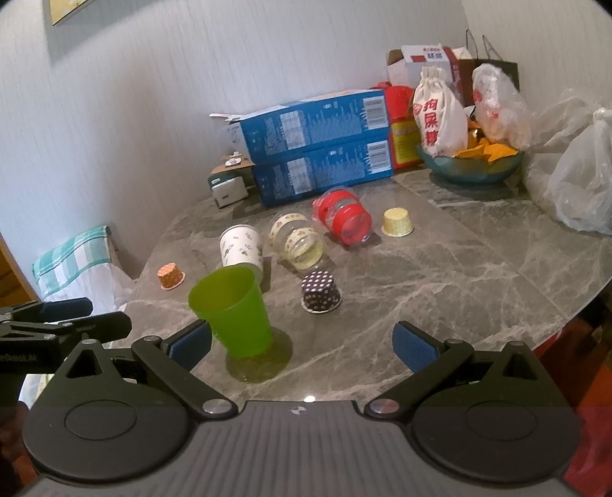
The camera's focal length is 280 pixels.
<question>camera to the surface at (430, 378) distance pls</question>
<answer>Maybe 6.6 centimeters.</answer>
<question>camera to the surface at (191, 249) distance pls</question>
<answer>Maybe 54.8 centimeters.</answer>
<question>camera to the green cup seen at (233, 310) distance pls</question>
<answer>Maybe 24.3 centimeters.</answer>
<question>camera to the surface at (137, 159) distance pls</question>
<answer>Maybe 72.1 centimeters.</answer>
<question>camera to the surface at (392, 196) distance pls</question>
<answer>Maybe 52.2 centimeters.</answer>
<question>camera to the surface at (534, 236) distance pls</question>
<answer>Maybe 31.5 centimeters.</answer>
